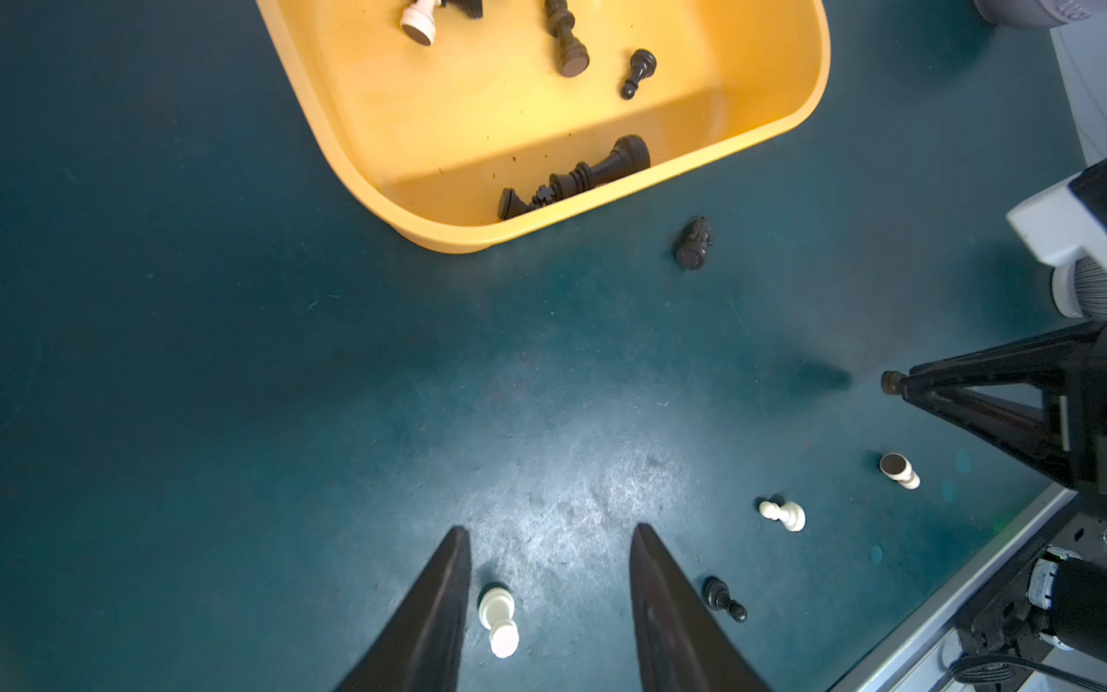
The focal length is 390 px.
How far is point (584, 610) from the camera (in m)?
0.206
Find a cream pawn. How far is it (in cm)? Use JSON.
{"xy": [497, 618], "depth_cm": 18.0}
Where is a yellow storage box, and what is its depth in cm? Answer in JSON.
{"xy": [467, 107], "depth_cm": 19.9}
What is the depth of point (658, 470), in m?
0.223
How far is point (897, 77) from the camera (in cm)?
30.3
